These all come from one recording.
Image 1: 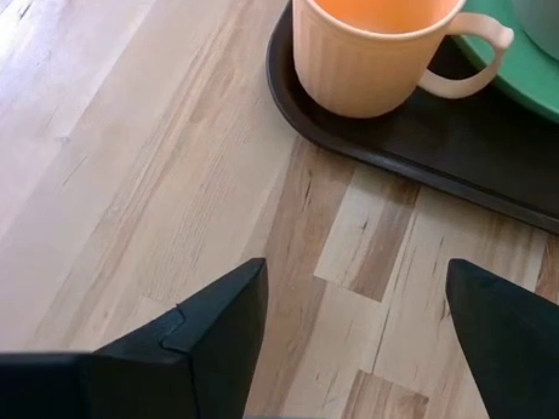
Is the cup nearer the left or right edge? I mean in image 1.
right
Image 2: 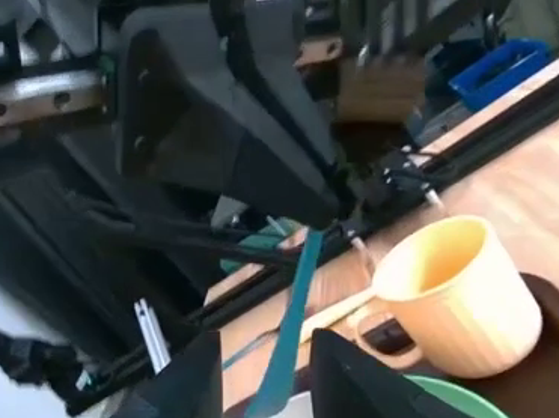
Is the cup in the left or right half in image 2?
right
